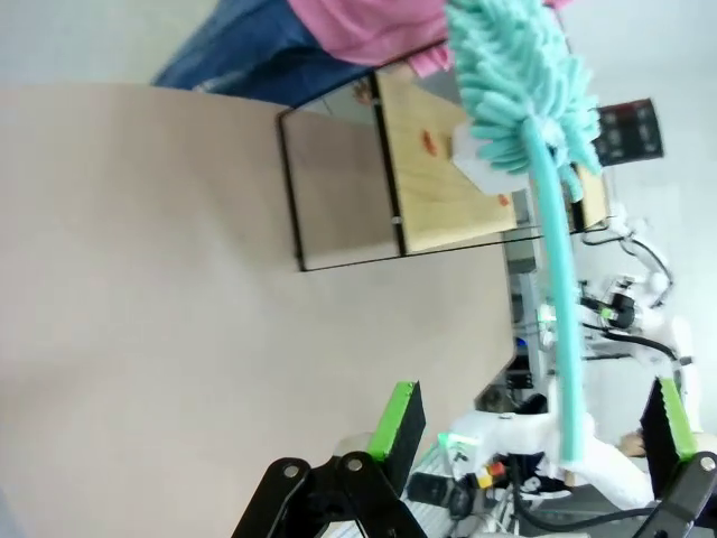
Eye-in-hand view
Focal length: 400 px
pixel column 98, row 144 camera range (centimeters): 31.7
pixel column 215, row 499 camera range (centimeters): 40.5
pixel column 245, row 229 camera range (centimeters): 51.1
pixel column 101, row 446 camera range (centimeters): 29.2
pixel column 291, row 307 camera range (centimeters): 58.5
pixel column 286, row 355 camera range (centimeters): 56.5
